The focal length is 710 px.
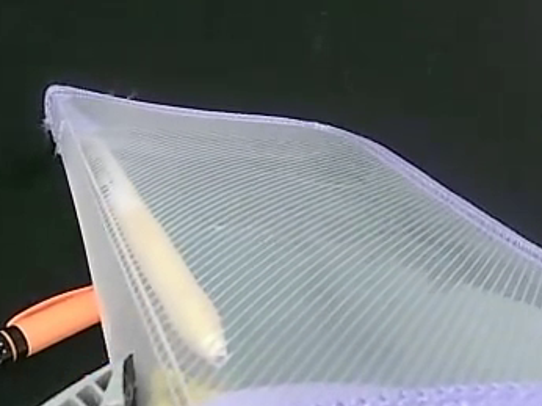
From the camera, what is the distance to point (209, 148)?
0.271 m

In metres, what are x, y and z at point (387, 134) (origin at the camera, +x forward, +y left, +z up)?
(0.347, -0.055, 0.032)

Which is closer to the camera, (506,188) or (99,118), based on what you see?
(99,118)

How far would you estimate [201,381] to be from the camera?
0.117 metres

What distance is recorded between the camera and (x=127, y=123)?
0.899 ft

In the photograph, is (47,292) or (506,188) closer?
(47,292)

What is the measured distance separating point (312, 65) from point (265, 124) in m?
0.047

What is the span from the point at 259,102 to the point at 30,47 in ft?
0.329

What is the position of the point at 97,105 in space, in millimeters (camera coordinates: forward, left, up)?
(282, 69, 39)

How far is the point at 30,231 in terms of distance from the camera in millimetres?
260

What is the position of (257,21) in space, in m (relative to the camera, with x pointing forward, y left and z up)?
(0.338, 0.007, 0.084)

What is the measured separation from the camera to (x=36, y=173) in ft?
0.885

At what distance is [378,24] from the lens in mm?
368

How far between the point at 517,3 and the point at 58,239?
0.946ft

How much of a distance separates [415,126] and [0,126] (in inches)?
7.62

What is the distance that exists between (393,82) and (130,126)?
14.6cm

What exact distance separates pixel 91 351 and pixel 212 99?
0.123 metres

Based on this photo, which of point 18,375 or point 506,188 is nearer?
point 18,375

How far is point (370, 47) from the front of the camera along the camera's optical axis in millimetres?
361

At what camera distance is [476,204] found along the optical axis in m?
0.354

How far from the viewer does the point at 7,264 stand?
0.253 metres
